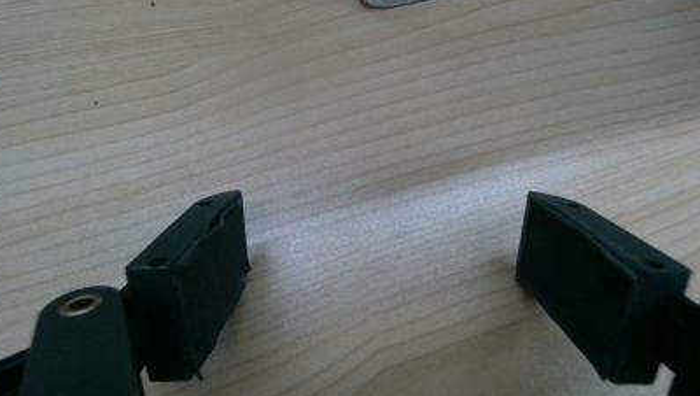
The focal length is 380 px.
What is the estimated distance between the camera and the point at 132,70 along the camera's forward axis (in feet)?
0.46

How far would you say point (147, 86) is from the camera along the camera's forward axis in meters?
0.14

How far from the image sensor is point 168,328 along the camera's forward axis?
64 millimetres

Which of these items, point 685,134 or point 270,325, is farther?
point 685,134

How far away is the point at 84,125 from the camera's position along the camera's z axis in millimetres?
128

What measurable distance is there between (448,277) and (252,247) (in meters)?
0.06

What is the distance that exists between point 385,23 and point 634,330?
5.26 inches

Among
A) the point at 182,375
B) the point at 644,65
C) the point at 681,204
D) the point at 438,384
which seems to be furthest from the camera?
the point at 644,65

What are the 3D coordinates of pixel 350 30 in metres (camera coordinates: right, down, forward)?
(0.000, -0.067, 0.151)

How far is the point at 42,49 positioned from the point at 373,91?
0.13m

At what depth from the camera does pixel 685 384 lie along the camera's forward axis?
5.9 cm

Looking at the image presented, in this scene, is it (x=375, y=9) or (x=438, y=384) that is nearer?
(x=438, y=384)

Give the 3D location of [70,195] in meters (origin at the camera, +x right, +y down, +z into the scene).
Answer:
(-0.086, -0.001, 0.115)

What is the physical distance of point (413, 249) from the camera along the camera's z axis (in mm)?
108

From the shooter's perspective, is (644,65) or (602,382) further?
(644,65)

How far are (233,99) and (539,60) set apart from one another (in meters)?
0.12

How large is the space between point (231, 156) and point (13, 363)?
7.6 centimetres

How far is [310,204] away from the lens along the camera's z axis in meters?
0.11

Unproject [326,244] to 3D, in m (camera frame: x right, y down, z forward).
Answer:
(-0.007, 0.013, 0.108)

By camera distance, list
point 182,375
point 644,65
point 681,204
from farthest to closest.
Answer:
point 644,65, point 681,204, point 182,375

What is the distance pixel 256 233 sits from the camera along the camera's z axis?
0.360 feet

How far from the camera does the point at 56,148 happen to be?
123mm

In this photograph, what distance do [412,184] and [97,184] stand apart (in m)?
0.10
